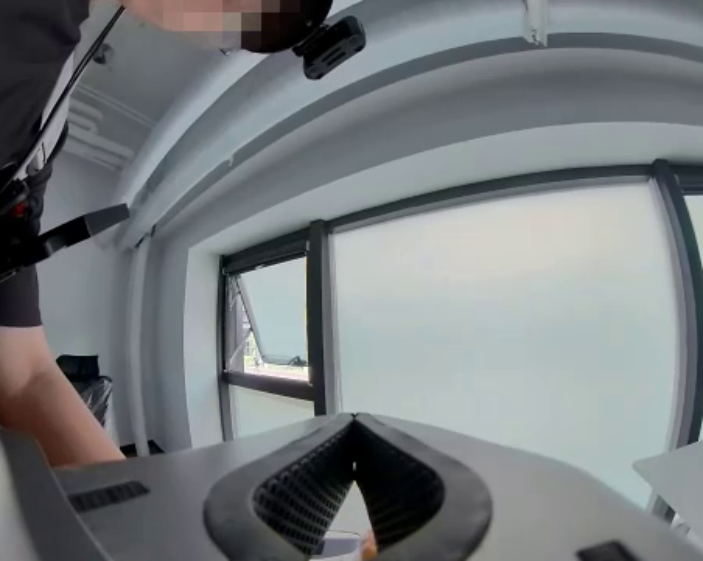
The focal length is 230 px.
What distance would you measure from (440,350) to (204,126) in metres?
1.407

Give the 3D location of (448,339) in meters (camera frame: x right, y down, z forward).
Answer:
(0.406, 0.245, 0.922)

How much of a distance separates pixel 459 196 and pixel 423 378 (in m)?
0.794

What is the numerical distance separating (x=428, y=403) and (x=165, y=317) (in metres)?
1.878

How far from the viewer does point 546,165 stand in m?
0.702

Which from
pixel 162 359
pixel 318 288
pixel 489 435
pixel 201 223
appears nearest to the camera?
pixel 489 435

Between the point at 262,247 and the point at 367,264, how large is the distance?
726 mm

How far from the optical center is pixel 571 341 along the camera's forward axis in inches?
26.99

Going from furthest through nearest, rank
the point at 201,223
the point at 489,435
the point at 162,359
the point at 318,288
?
the point at 162,359, the point at 201,223, the point at 318,288, the point at 489,435

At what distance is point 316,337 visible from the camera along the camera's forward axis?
1.115 m

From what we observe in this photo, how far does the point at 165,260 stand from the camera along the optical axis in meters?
1.645

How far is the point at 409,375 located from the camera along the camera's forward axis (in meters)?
0.977

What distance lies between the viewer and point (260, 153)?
0.990 meters

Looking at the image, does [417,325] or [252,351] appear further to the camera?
[252,351]

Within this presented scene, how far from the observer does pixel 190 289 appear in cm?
140.5

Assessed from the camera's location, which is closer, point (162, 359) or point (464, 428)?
point (464, 428)

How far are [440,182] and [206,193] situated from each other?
1267 mm

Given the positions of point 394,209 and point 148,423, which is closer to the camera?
point 394,209

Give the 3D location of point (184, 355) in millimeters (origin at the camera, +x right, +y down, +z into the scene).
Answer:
(-1094, 475, 1307)

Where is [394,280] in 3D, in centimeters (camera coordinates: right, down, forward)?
(19.7, -0.1, 107.4)

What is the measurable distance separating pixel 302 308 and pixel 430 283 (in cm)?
78.5

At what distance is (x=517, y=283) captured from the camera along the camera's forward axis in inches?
32.35

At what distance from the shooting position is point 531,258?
80.5cm
